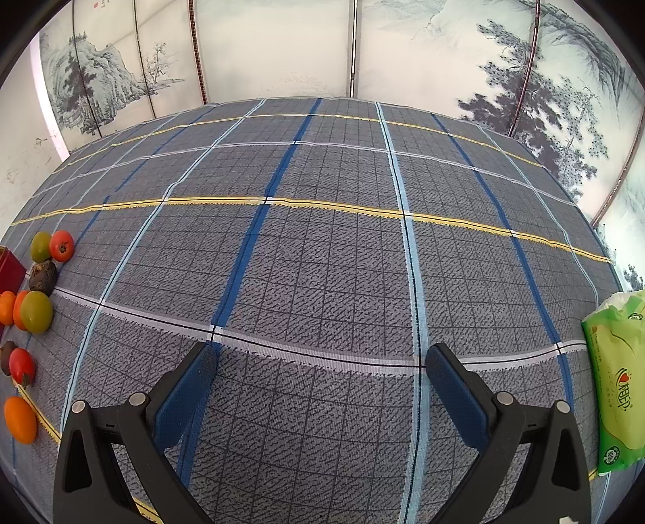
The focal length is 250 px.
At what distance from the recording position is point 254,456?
8.2 centimetres

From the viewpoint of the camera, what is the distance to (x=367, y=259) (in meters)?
0.145

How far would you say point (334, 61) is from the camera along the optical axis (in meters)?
0.516

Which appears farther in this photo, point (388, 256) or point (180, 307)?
point (388, 256)

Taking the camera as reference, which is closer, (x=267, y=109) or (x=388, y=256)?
(x=388, y=256)

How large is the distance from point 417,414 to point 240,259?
0.127 m

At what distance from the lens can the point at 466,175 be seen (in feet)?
0.705

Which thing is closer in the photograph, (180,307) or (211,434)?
(211,434)

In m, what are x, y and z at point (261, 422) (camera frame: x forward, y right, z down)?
(0.092, -0.026, 0.064)

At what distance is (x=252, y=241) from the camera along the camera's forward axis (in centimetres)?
15.3

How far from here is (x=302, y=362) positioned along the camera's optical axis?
10.9 centimetres

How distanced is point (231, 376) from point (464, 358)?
0.380ft

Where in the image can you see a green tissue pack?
(616, 382)

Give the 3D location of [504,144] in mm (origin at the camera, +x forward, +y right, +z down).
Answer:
(310, 331, -235)

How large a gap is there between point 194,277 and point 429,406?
0.146 m

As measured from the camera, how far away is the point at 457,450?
8.0cm

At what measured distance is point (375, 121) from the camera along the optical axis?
0.293 metres

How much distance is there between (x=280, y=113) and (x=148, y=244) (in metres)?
0.277
